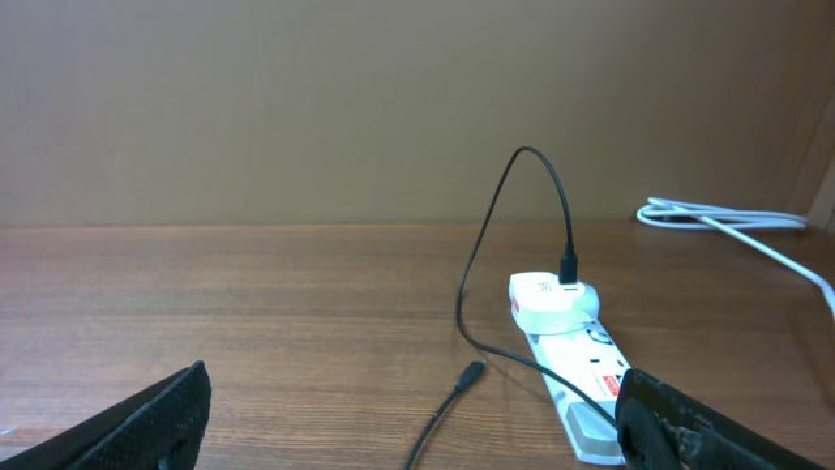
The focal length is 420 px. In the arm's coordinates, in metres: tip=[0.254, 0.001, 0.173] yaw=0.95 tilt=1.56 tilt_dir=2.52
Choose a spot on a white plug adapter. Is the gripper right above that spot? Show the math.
White plug adapter: pixel (552, 300)
Where the gripper would land: below the image
Gap right in the image ≈ 0.109 m
Gap up in the image ≈ 0.217 m
Image right, in the arm's axes = (cos(yaw), sin(yaw)) = (cos(0.95), sin(0.95)) = (0.582, 0.813)
Image up, in the arm's axes = (-sin(yaw), cos(yaw)) = (-0.813, 0.582)
Move = gap right × image right + gap up × image up = 0.109 × (0.582, 0.813) + 0.217 × (-0.813, 0.582) = (-0.113, 0.215) m
New position = tip + move = (0.254, 0.001) + (-0.113, 0.215) = (0.141, 0.216) m
Length of the move = √((-0.113)² + 0.215²) = 0.243 m
Lined up (within 0.02 m)? 0.243 ≥ 0.02, so no
